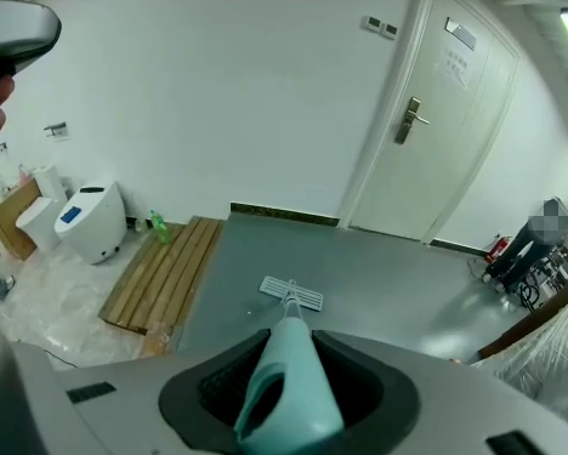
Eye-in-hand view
the spot at (x=357, y=311) distance from the spot at (x=384, y=114) (m) = 1.453
camera-nearest of the spot at (x=357, y=311) and the spot at (x=176, y=171) = spot at (x=357, y=311)
the spot at (x=422, y=330) camera depth (m) = 1.037
depth at the spot at (x=361, y=255) (m) = 1.562
viewer distance to the spot at (x=229, y=176) (m) = 1.529
sensor-to-spot at (x=384, y=114) distance (m) = 1.176
